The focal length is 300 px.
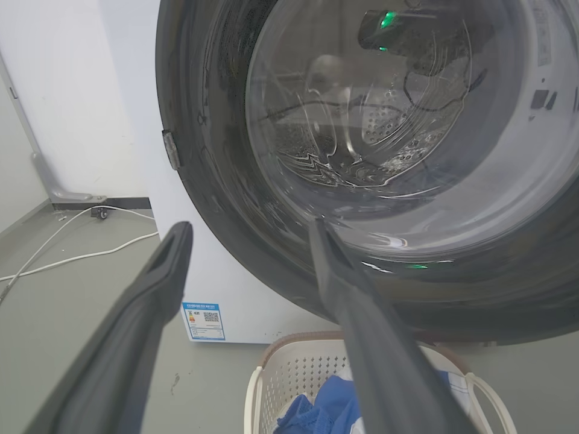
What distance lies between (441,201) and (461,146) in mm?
77

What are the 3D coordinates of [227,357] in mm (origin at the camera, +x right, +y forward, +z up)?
(-126, 594, -284)

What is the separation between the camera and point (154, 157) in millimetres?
370

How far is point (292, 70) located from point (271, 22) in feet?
0.194

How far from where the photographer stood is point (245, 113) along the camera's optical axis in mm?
349

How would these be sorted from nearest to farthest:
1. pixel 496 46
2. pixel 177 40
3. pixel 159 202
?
pixel 177 40 → pixel 496 46 → pixel 159 202

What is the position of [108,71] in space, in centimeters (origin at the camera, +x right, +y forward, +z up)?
(-54.2, 82.2, 43.8)

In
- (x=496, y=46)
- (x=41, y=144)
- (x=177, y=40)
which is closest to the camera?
(x=177, y=40)

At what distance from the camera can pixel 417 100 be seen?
0.378m

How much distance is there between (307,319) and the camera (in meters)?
0.543

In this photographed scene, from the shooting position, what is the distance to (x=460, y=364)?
433 millimetres

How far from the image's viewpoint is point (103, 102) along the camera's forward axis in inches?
34.67

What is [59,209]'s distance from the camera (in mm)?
1067

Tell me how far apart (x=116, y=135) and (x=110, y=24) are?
0.764m

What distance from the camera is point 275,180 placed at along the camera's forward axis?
40.9 cm

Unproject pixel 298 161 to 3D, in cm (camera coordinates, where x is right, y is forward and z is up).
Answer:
(1.2, 41.8, 7.7)

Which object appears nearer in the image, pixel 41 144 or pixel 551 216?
pixel 551 216

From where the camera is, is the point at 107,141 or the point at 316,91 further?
the point at 107,141

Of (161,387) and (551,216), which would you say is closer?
(551,216)

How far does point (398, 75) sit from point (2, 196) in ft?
3.782

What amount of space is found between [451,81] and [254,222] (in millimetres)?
297

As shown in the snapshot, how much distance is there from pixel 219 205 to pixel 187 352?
1.284 feet

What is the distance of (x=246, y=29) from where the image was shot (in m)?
0.296
